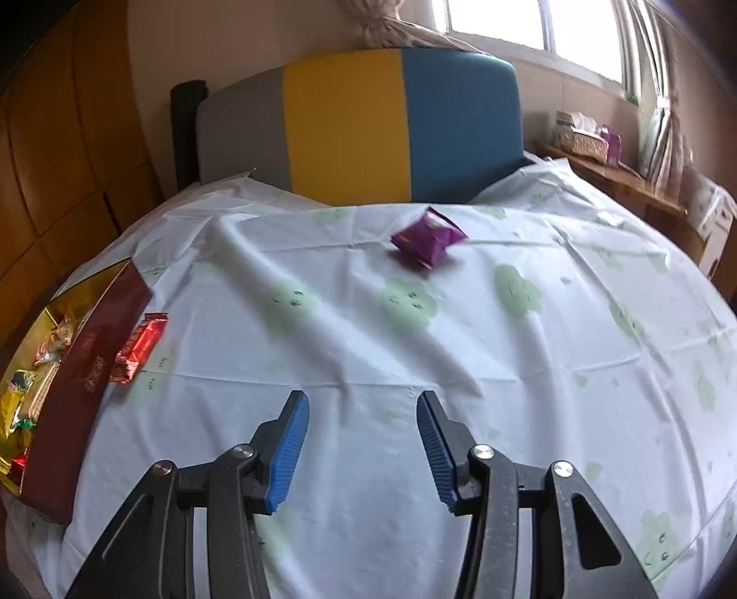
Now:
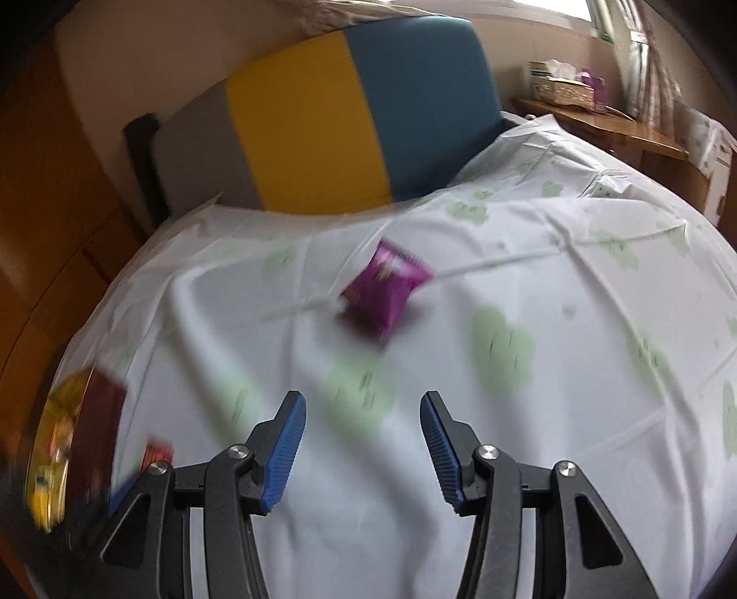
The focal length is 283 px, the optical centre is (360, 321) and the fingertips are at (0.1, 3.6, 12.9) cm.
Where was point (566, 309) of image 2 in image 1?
[563, 279]
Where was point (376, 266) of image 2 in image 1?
[427, 219]
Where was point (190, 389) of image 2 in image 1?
[236, 293]
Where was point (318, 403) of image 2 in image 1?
[373, 305]
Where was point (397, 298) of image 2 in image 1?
[439, 246]
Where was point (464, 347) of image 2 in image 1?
[489, 285]
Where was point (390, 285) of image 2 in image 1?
[435, 235]
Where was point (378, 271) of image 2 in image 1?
[429, 221]
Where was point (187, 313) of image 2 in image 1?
[236, 239]
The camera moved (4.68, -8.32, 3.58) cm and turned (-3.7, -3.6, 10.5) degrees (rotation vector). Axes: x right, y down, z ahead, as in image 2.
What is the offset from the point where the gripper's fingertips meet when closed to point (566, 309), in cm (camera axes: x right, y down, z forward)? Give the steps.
Same point in image 1: (563, 279)
Lens distortion: too large to triangulate
Estimated depth ~ 16.9 cm
Right of the camera ~ 15.2 cm
Down from the camera ~ -0.9 cm
Offset = (right, down, depth) - fingertips = (15.2, -0.9, 16.9) - (0.1, 3.6, 12.9) = (15.1, -4.5, 4.0) cm
Between the fingers? no
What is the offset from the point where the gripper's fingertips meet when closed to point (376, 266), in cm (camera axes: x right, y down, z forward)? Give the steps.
Same point in image 1: (427, 219)
Lens distortion: too large to triangulate
Estimated depth ~ 20.8 cm
Right of the camera = (x - centre x) * depth / focal length = (376 - 360) * 20.8 / 283 = 1.2 cm
Down from the camera = (y - centre y) * depth / focal length = (266 - 321) * 20.8 / 283 = -4.0 cm
Offset = (right, down, depth) - fingertips = (1.2, -4.0, 20.8) - (0.1, 3.6, 12.9) = (1.1, -7.6, 7.9) cm
Between the fingers? no
